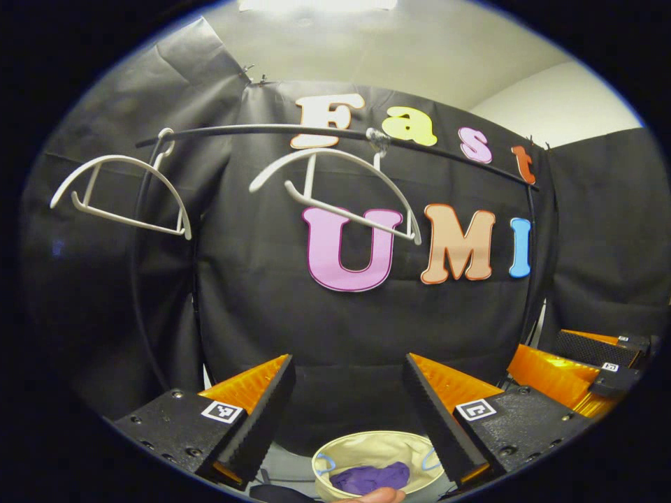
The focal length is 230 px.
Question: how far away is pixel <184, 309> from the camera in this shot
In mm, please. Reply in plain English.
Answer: From where the picture was taken, pixel <184, 309> is about 522 mm away.

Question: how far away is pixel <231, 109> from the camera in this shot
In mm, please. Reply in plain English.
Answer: From where the picture was taken, pixel <231, 109> is about 590 mm away.

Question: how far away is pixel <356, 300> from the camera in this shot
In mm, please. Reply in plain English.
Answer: From where the picture was taken, pixel <356, 300> is about 651 mm away.

